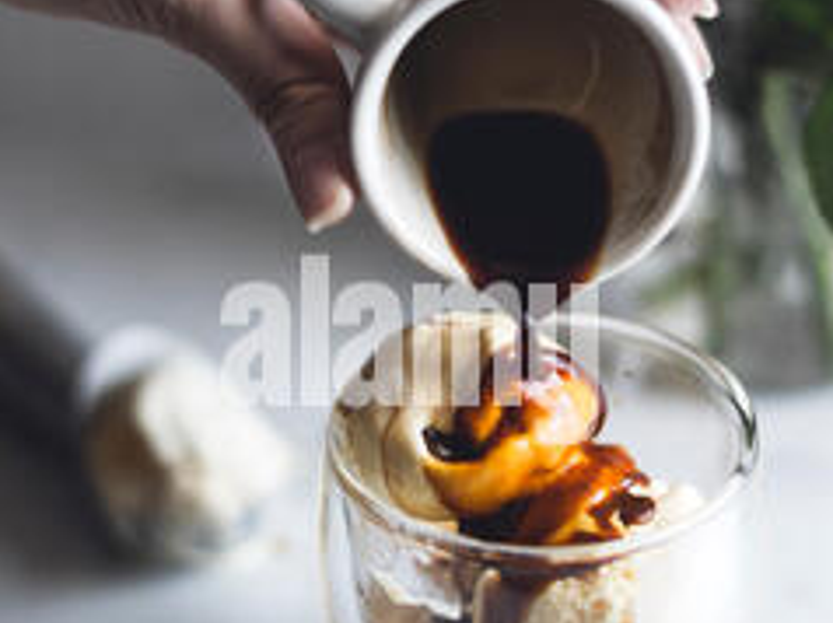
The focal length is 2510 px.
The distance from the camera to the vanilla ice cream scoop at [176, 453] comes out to 56.9 cm.
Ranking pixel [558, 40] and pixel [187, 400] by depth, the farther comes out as pixel [187, 400].
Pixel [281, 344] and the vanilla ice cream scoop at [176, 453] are 9.5 cm apart.
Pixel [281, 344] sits 65.9 cm from the camera.
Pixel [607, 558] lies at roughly 45.6 cm from the camera.
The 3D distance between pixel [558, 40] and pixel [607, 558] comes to 9.5 cm.
